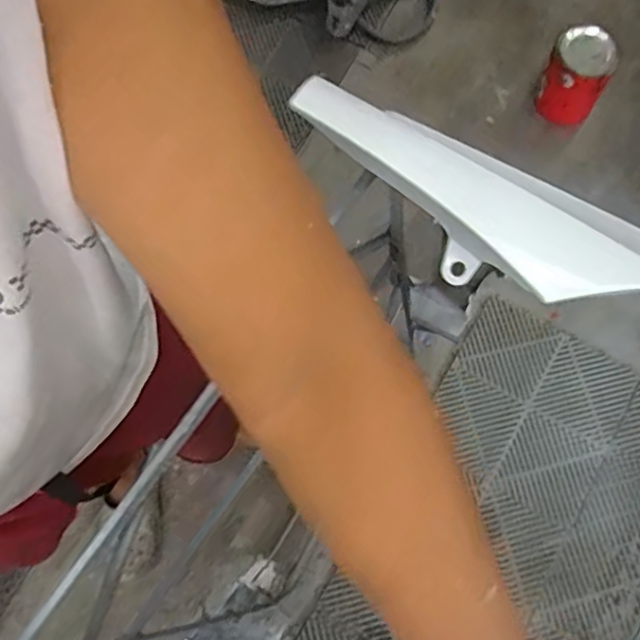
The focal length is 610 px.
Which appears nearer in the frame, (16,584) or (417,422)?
(417,422)

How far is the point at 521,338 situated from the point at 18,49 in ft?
4.374

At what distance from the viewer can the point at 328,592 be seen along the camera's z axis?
1.301 m

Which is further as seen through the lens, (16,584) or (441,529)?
(16,584)

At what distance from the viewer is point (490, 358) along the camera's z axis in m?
1.387

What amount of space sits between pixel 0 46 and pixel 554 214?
35.6cm

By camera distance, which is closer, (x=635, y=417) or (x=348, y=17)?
(x=635, y=417)

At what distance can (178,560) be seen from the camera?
1.339 meters

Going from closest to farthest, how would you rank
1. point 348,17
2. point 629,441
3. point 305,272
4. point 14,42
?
point 14,42
point 305,272
point 629,441
point 348,17

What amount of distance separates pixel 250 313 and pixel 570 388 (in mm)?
1279

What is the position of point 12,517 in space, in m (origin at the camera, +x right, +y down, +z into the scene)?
(-0.308, 0.200, 0.670)

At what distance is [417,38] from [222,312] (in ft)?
5.067

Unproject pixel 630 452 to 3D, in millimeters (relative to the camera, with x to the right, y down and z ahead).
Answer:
(692, 295, 1302)

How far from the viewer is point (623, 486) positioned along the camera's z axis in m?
1.288

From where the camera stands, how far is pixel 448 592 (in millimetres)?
278

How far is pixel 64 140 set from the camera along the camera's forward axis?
207 millimetres

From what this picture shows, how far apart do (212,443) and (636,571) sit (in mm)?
935

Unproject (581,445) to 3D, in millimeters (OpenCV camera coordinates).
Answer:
(591, 282, 1327)

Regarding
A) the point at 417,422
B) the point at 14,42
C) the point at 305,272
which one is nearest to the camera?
the point at 14,42

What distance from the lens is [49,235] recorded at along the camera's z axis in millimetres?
272

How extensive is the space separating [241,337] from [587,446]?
4.191 feet

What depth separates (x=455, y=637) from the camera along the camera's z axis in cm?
28.0

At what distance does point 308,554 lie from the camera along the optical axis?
1346 millimetres
